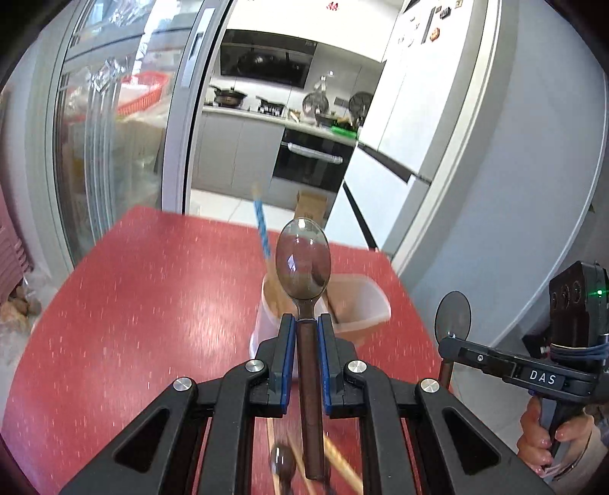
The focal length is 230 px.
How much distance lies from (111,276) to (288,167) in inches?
69.92

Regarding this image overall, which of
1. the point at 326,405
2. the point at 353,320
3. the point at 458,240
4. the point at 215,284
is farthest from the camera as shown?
the point at 458,240

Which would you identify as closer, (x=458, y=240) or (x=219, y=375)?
(x=219, y=375)

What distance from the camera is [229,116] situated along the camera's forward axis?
5.276 feet

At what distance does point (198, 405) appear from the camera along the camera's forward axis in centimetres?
6.2

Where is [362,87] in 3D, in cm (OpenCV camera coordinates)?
(55.2, -173.7, 185.7)

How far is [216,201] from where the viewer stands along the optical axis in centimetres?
191.0

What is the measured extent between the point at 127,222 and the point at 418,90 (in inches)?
39.79

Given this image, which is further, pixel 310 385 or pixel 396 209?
pixel 396 209

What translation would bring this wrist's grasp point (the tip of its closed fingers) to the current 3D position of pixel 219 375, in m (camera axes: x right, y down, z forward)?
(-0.117, 0.119, 0.140)

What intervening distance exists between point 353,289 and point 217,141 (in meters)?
1.96

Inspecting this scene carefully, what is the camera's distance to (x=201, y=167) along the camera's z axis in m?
1.86

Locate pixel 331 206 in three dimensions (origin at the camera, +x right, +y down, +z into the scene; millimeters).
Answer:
(212, -469, 2034)

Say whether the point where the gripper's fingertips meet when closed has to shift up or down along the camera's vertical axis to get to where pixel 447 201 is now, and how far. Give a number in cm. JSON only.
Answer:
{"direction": "up", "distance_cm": 17.4}

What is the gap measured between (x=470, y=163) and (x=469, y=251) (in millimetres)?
255

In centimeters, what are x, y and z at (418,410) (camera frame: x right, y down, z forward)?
(3.7, 5.0, 6.0)

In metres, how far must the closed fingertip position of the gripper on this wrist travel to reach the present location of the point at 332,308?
0.21

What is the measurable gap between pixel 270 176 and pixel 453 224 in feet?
5.59

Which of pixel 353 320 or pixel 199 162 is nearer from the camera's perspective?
pixel 353 320

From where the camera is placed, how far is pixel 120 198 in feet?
1.95

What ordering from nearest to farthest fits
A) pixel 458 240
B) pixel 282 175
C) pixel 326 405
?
pixel 326 405 → pixel 458 240 → pixel 282 175

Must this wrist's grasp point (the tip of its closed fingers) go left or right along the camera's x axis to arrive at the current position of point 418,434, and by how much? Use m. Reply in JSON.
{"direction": "right", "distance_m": 0.036}

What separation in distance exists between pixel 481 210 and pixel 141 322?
77.1 centimetres

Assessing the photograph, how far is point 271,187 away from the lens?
1992 millimetres

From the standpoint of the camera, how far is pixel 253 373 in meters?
0.07

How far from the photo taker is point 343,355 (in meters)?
0.09

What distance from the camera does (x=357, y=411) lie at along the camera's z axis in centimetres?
6.6
